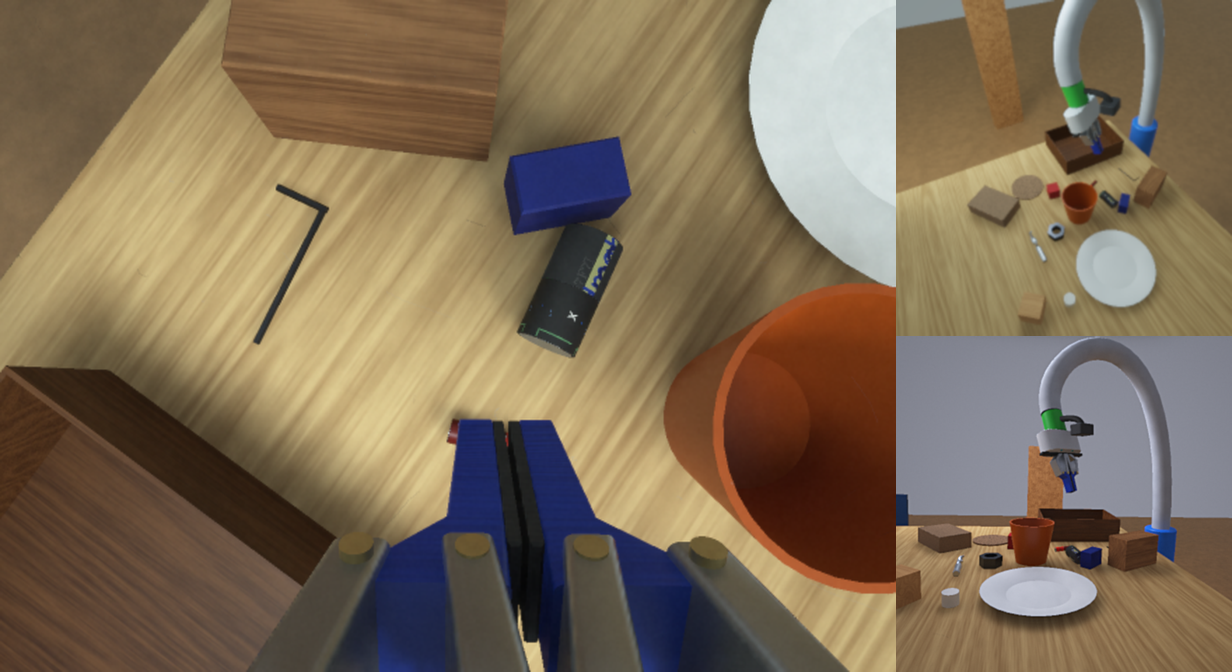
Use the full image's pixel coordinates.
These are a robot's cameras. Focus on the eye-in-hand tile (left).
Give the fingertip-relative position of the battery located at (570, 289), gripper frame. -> To get to the battery located at (570, 289): 3.5 centimeters right, 0.4 centimeters up and 12.3 centimeters forward.
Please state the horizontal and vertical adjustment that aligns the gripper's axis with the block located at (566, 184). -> Correction is 3.3 centimeters right and 4.3 centimeters up.
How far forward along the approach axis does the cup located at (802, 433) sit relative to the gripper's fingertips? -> Around 12.0 centimeters to go.
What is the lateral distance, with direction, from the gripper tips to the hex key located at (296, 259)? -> 8.0 centimeters left or so.
